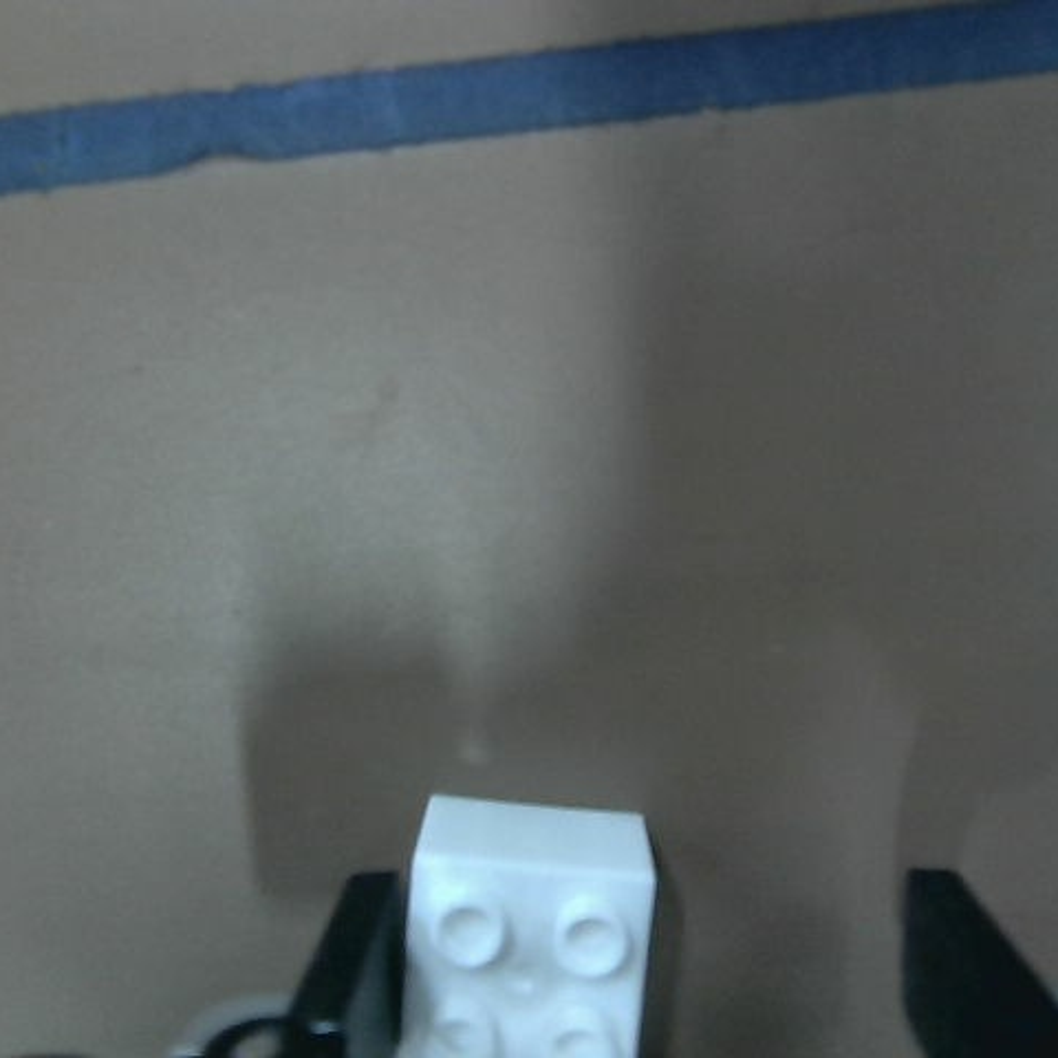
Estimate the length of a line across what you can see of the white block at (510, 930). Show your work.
Physical size ≈ 3.2 cm
Edge pixels: (409, 925), (649, 939)
Size in the image = √((649 − 409)² + (939 − 925)²) = 240 px
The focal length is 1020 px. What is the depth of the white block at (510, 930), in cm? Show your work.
Distance = focal length × physical size / size in the image = 1020 × 3.2 / 240 = 13.6 cm
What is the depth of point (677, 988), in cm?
16.1
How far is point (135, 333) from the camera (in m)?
0.14
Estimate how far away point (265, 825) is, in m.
0.15
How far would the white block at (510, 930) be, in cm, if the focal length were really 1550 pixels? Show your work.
Distance = focal length × physical size / size in the image = 1550 × 3.2 / 240 = 20.7 cm
